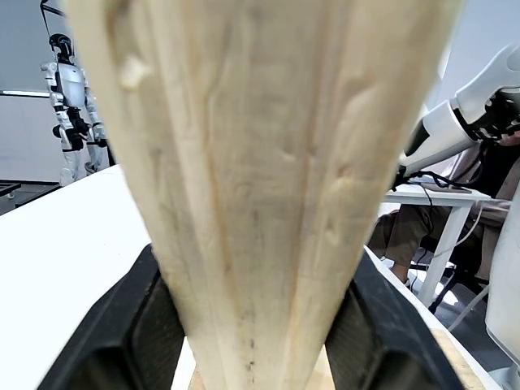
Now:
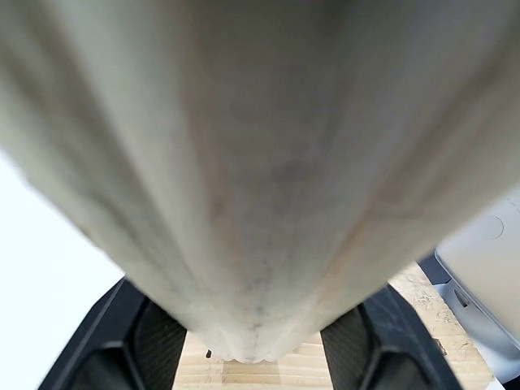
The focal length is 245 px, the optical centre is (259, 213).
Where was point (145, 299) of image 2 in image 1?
on the gripper
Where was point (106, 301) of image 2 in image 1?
on the gripper
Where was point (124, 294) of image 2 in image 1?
on the gripper
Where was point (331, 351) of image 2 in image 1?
on the gripper
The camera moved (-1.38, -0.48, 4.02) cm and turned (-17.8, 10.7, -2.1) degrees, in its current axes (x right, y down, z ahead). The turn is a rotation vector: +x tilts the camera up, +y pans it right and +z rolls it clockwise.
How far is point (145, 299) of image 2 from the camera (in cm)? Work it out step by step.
Match in image 1: it moves with the camera, so can't triangulate
Depth by eye ≈ 6.2 cm
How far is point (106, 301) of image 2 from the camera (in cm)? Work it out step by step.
Match in image 1: it moves with the camera, so can't triangulate
Depth by eye ≈ 6.2 cm
